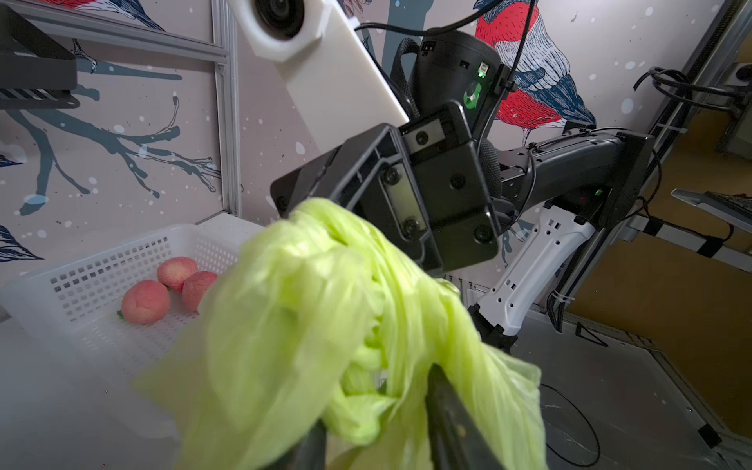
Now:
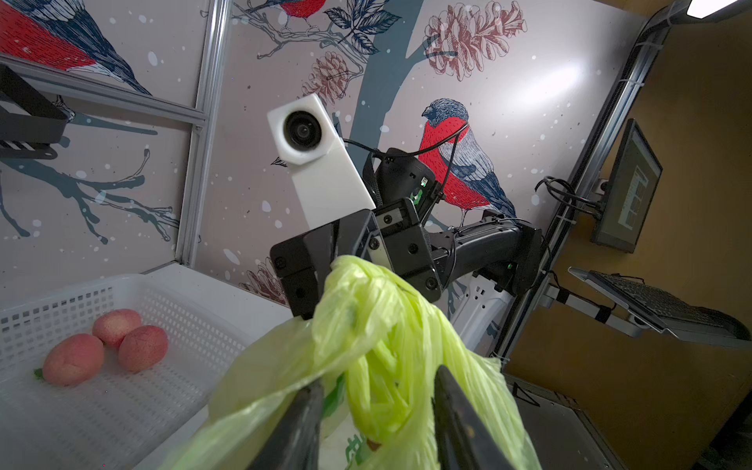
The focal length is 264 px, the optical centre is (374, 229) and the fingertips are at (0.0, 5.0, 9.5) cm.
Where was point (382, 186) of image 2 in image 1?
[418, 92]
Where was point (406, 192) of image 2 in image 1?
[456, 92]
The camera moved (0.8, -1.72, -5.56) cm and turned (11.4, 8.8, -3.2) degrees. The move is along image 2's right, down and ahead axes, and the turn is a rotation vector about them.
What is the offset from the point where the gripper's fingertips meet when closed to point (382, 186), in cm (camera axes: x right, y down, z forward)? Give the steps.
In image 1: (418, 92)
Lens distortion: small, but non-square pixels can throw off triangulation
Estimated depth ≈ 25.8 cm
Right of the camera ≈ 0.8 cm
Down from the camera ≈ -3.9 cm
From the fingertips = (right, down, depth) - fingertips = (0.8, -3.9, 25.8) - (0.0, 5.0, 9.5) = (0.8, -8.9, 16.3) cm
Between the fingers? no
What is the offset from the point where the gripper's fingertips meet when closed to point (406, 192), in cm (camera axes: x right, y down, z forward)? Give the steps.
In image 1: (456, 92)
Lens distortion: small, but non-square pixels can throw off triangulation
Estimated depth ≈ 25.0 cm
Right of the camera ≈ 3.1 cm
Down from the camera ≈ -3.3 cm
From the fingertips = (right, down, depth) - fingertips = (3.1, -3.3, 25.0) - (0.0, 5.0, 9.5) = (3.1, -8.3, 15.5) cm
Between the fingers? no
